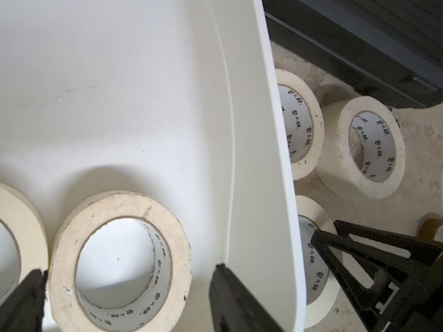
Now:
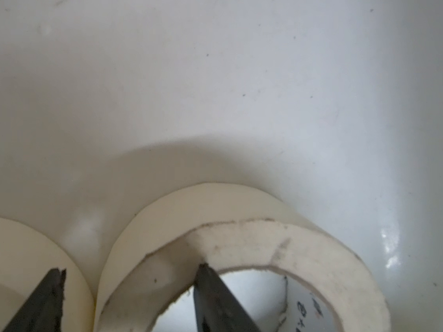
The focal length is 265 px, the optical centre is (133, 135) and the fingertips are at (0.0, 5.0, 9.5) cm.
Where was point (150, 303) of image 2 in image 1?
[88, 227]
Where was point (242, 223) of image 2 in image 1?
[133, 195]
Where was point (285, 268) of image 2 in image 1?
[148, 220]
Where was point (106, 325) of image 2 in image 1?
[64, 236]
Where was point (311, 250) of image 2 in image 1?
[159, 213]
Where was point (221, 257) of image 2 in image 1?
[122, 210]
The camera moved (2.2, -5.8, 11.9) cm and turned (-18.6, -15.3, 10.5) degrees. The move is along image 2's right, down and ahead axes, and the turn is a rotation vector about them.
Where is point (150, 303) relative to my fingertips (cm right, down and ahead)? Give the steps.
Match in image 1: (88, 227)
Lens distortion: small
With the camera's turn undone = (88, 227) rotated by (18.6, 15.3, -10.5) degrees = (169, 137)
Shift in y = 137 - 303 = -166 px
Pixels from centre = 137 - 135 = 2 px
Depth = (focal length · move down - pixels from centre · move ahead) / shift = (265 · (-5.8) - 2 · 11.9) / (-166) = (-1537 - 23.8) / (-166) = -1560.8 / (-166) = 9.4 cm
Right of the camera ≈ 0.6 cm
Down from the camera ≈ 5.6 cm
From the fingertips = (right, down, depth) - fingertips = (0.6, 5.6, 9.4) - (0.0, 5.0, 9.5) = (0.6, 0.6, -0.1) cm
Is that point where the fingertips would close? yes
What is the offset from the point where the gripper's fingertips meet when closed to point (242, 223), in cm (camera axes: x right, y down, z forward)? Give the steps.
Match in image 1: (133, 195)
Lens distortion: small
With the camera's turn undone = (133, 195) rotated by (18.6, 15.3, -10.5) degrees = (208, 101)
Shift in y = 101 - 223 = -122 px
Pixels from centre = 101 - 135 = -34 px
Depth = (focal length · move down - pixels from centre · move ahead) / shift = (265 · (-5.8) - (-34) · 11.9) / (-122) = (-1537 - (-404.6)) / (-122) = -1132.4 / (-122) = 9.3 cm
Right of the camera ≈ 3.8 cm
Down from the camera ≈ 2.9 cm
From the fingertips = (right, down, depth) - fingertips = (3.8, 2.9, 9.3) - (0.0, 5.0, 9.5) = (3.8, -2.1, -0.2) cm
Is that point where the fingertips would close? no
